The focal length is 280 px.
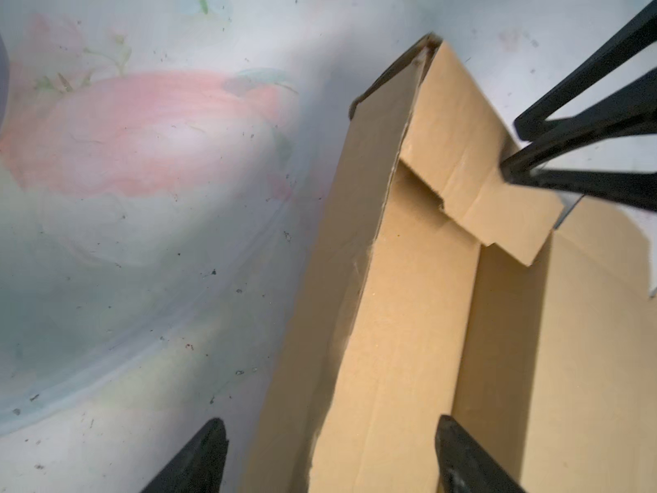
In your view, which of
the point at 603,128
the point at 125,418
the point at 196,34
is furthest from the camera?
the point at 196,34

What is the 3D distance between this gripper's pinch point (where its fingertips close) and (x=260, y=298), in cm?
10.9

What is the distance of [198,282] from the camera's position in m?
0.177

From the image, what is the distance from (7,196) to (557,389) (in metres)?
0.343

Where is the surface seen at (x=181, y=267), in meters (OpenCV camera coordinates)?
(-0.094, 0.013, 0.176)

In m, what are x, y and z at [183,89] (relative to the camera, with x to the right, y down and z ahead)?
(-0.100, -0.100, 0.198)

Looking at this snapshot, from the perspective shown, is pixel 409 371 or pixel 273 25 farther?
pixel 273 25

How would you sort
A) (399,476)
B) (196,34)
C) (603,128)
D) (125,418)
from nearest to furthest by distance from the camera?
1. (603,128)
2. (125,418)
3. (399,476)
4. (196,34)

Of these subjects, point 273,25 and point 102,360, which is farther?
point 273,25

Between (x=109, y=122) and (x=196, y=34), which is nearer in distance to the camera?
(x=109, y=122)

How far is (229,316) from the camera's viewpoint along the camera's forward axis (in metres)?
0.178

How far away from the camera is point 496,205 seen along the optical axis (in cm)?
17.0

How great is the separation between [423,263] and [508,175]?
73 mm

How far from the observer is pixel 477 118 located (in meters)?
0.152

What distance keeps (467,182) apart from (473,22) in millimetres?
226

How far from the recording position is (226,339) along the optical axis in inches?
6.89

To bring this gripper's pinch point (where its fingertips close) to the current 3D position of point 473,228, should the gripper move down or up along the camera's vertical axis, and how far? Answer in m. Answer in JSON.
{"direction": "up", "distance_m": 0.068}

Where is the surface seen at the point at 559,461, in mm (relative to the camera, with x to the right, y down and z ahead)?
(143, 124, 161)

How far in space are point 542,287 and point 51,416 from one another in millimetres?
301

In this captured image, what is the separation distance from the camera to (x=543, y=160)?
14.4cm

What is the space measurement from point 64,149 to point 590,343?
35.3 centimetres

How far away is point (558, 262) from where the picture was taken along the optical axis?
183 mm

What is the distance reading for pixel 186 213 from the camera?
183mm

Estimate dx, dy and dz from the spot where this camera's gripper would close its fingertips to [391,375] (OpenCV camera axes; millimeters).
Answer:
(45, 26, 98)

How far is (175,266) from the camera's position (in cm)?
17.5

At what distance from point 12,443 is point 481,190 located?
28.7 centimetres

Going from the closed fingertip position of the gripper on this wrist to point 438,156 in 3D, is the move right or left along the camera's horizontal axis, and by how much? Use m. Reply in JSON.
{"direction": "right", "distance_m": 0.058}
